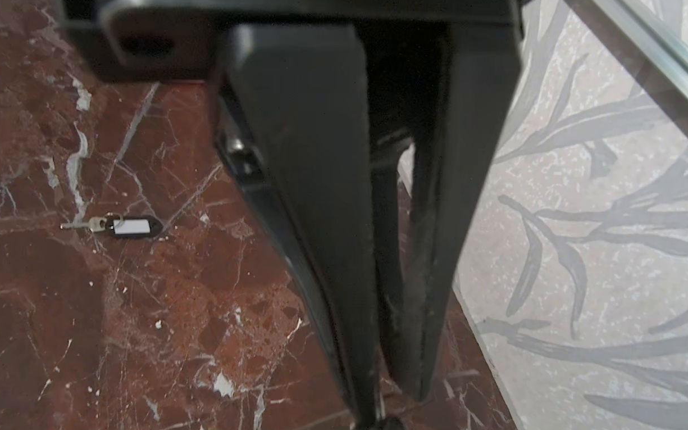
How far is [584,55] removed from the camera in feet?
1.58

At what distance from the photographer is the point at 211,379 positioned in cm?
35.4

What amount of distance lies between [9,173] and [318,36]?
0.43 meters

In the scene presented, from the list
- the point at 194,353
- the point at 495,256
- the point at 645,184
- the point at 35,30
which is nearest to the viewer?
the point at 194,353

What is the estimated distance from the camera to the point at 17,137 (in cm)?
39.3

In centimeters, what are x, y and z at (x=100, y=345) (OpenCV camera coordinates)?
(-19.8, 10.1, 32.8)

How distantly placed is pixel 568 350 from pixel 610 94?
31.9cm

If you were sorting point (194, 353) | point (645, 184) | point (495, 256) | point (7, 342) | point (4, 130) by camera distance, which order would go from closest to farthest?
1. point (7, 342)
2. point (194, 353)
3. point (4, 130)
4. point (645, 184)
5. point (495, 256)

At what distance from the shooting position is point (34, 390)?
29.4cm

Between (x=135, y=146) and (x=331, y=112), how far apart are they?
1.505 ft

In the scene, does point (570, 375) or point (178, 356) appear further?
point (570, 375)

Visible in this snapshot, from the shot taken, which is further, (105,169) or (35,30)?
(35,30)

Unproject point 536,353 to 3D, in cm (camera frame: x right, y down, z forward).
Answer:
(27.6, 18.7, 52.2)

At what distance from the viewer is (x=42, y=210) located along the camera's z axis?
0.37 metres

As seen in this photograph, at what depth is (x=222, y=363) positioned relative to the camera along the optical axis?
366 millimetres

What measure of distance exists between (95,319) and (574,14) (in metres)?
0.64

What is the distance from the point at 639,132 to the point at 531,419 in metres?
0.39

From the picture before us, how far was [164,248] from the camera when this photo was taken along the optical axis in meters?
0.40

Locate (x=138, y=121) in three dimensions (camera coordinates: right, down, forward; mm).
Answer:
(-243, -104, 475)

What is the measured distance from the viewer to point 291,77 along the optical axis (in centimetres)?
5.8

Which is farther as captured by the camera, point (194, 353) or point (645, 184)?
point (645, 184)

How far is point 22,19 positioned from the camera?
0.48 m

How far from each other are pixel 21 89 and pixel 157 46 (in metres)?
0.49
